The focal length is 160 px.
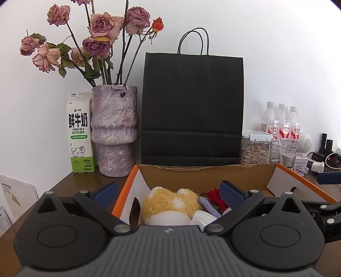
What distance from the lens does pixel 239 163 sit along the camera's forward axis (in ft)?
1.335

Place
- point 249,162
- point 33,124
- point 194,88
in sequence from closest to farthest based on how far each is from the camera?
point 194,88 < point 249,162 < point 33,124

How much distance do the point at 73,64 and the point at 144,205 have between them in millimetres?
361

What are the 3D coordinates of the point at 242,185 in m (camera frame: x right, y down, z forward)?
(0.166, 0.096, 0.325)

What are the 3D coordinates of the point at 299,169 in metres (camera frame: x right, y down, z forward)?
(0.420, 0.087, 0.379)

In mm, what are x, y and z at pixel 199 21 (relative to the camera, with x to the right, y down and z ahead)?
(101, -406, 414)

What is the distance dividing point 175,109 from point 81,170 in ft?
1.051

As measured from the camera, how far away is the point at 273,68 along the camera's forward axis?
44.7 centimetres

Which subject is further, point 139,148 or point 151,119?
point 139,148

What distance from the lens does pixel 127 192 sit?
0.211 meters

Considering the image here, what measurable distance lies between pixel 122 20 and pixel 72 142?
34.5 cm

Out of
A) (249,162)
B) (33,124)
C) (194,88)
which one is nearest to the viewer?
(194,88)

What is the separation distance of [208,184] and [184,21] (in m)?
0.502

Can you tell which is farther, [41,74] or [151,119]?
[41,74]

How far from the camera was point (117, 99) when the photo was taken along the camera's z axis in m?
0.354

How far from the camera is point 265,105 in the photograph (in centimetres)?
47.8

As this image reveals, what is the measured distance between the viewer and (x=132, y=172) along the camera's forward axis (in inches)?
10.58

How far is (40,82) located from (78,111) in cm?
30.9

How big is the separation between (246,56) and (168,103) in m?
0.344

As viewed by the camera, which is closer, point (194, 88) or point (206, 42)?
point (194, 88)

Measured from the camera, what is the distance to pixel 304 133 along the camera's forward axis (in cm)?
45.7

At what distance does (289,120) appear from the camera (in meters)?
0.455

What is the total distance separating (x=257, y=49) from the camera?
43.3cm
